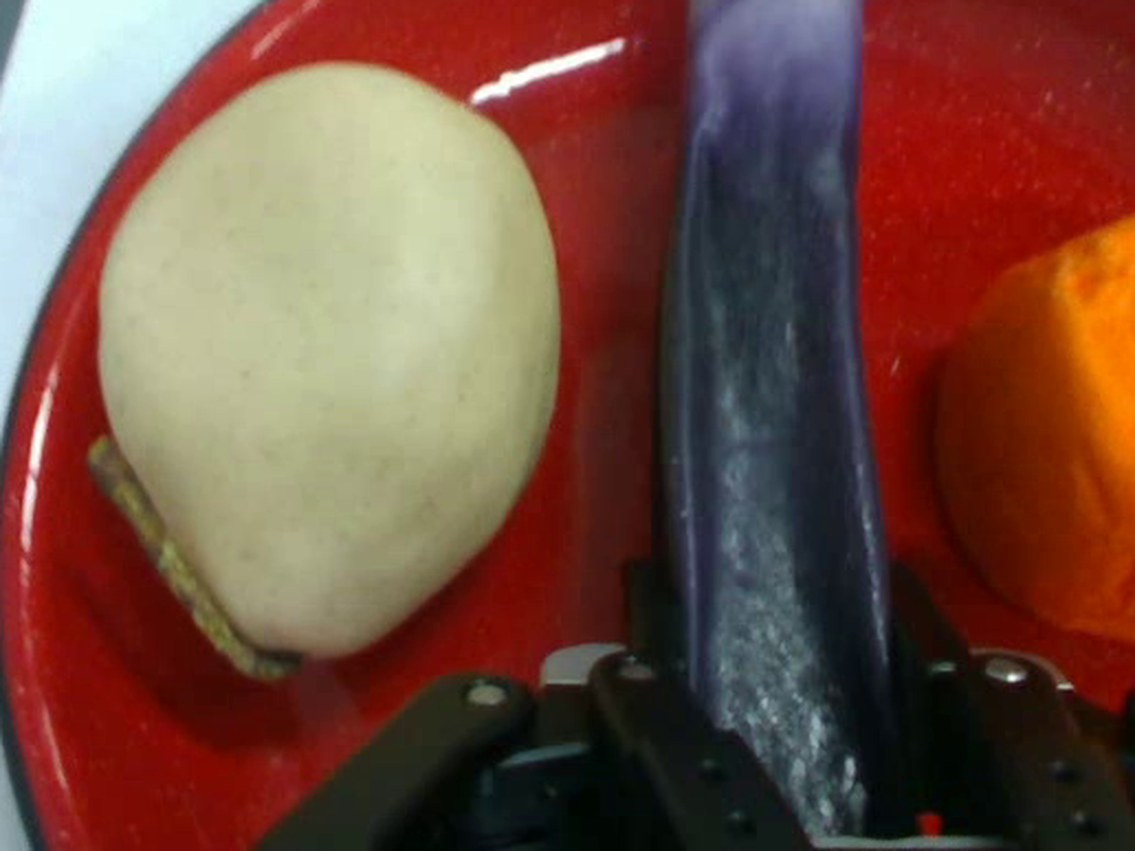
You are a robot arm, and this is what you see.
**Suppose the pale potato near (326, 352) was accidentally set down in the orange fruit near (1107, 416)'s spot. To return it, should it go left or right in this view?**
Left.

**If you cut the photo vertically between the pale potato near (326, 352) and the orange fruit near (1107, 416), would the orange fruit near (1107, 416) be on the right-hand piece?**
Yes.

